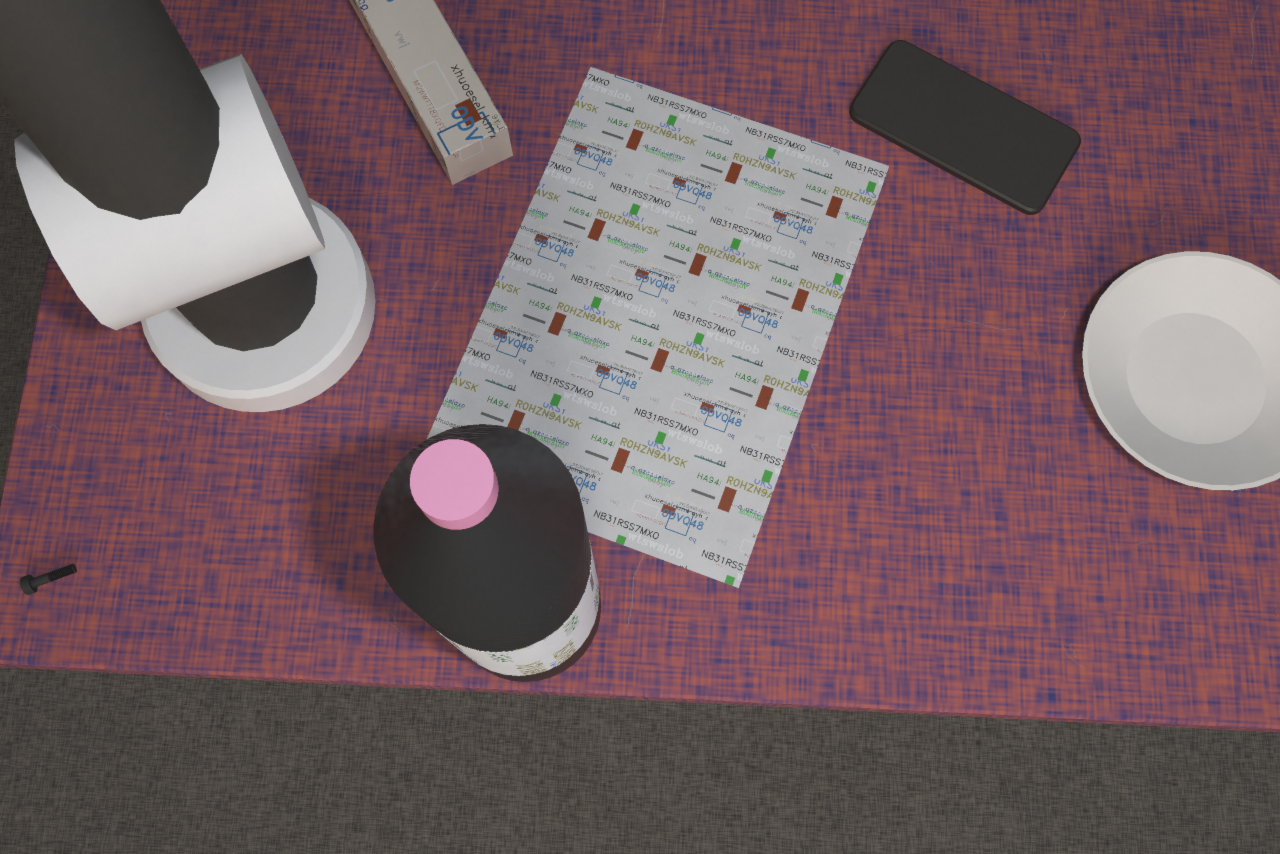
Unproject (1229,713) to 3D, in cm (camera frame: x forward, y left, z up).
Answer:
(73.7, -34.1, -16.6)

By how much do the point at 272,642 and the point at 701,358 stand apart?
1.016 feet

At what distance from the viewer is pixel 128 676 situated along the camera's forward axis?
1485mm

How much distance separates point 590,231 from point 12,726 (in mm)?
1056

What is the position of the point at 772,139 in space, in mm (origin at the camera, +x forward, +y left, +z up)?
(842, -87, 190)

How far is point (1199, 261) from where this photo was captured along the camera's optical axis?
79.4cm

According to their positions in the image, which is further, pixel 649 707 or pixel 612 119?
pixel 649 707

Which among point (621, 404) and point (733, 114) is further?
point (733, 114)

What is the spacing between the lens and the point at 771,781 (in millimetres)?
1450

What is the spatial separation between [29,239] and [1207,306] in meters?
1.426

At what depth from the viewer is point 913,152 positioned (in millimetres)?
836

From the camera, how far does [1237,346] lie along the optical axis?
0.797m

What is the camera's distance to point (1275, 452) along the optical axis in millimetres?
765

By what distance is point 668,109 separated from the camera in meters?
0.848

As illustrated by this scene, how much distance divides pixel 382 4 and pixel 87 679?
0.990 metres

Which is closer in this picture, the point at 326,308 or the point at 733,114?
the point at 326,308

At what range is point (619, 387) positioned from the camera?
0.794 m
